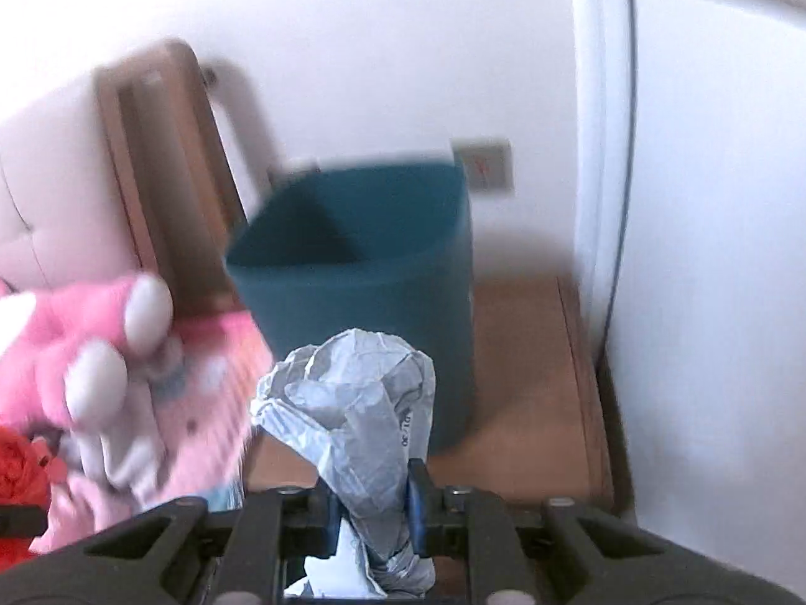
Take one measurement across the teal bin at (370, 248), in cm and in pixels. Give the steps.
Actual size ≈ 20.2 cm
Opposite edges: (252, 311), (471, 305)
Size in pixels = sqrt((471 - 252)^2 + (311 - 305)^2) = 219 px
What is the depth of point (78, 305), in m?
0.60
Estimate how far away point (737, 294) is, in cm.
27.1
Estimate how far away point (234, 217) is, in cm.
62.7
